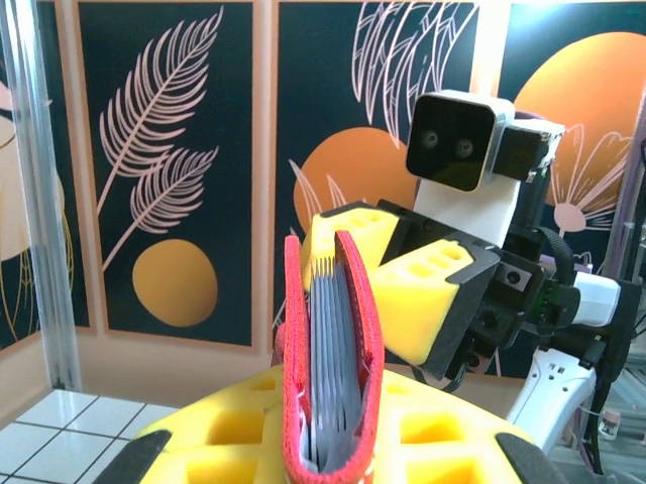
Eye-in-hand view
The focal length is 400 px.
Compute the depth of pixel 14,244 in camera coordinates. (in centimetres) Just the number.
72.5

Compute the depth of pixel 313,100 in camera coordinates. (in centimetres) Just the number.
65.5

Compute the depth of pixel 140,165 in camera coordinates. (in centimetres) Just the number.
72.9

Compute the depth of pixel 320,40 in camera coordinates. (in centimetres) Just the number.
63.2

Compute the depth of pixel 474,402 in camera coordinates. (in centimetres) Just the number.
73.7

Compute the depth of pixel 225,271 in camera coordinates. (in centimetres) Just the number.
75.7

